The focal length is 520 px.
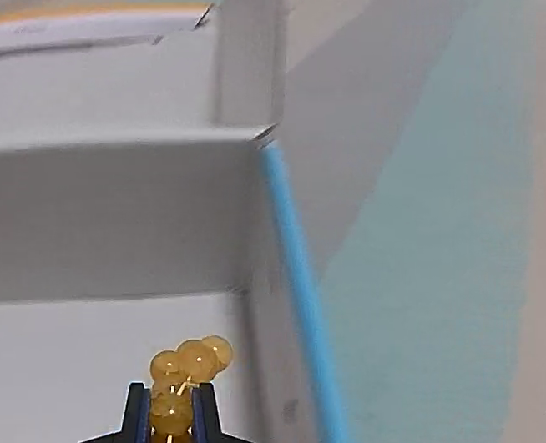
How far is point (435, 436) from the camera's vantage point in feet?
0.885

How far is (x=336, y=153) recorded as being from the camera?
463 mm

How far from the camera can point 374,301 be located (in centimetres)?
33.7

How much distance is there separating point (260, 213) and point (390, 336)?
0.127 meters

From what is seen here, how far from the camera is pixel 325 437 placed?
0.153 meters

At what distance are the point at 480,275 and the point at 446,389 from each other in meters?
0.111

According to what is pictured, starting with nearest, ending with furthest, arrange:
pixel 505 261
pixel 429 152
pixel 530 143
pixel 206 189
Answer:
pixel 206 189, pixel 505 261, pixel 429 152, pixel 530 143

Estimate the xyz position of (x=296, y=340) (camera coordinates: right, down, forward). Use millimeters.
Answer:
(9, 44, 188)

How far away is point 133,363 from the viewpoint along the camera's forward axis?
0.915 ft

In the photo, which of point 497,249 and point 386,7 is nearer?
point 497,249

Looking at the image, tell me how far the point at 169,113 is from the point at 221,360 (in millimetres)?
362

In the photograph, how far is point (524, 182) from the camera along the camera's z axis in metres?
0.487

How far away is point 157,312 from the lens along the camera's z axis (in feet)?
1.002

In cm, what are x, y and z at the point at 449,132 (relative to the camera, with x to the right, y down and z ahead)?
(19.3, -9.8, 53.1)

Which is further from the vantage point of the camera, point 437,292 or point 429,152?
point 429,152

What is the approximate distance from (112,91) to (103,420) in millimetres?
297

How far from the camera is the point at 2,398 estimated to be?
0.817 ft

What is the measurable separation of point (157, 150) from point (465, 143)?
389mm

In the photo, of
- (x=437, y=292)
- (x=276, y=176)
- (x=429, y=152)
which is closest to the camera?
(x=276, y=176)

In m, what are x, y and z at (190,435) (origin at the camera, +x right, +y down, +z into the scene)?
(-0.018, 0.048, 0.109)

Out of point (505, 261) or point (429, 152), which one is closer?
point (505, 261)

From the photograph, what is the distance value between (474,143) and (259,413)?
0.392 meters

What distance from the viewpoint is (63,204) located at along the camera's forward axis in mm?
248
